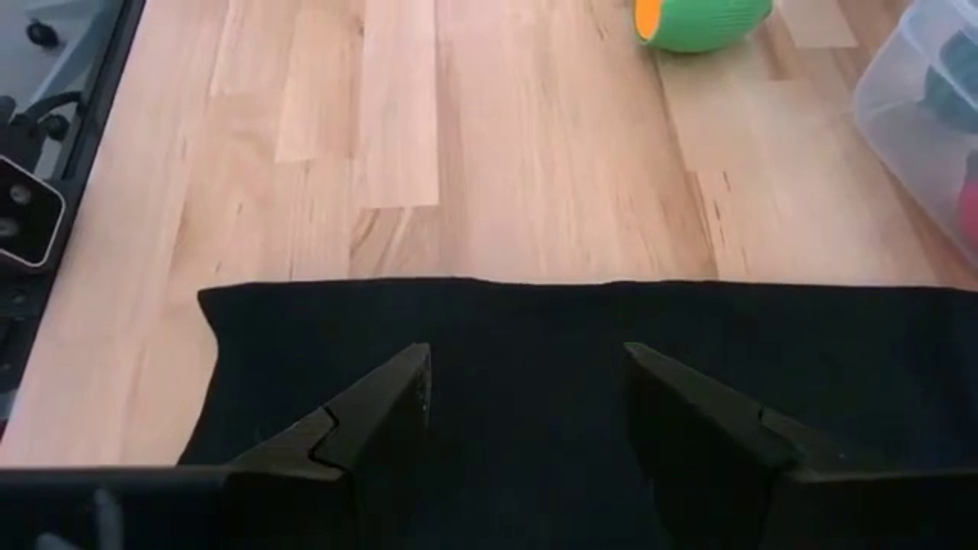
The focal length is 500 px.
Only counting the approach direction, the black cloth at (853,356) is forward of the fingertip plane by 10.3 centimeters.
To reach the black cloth, the hand has to go right.
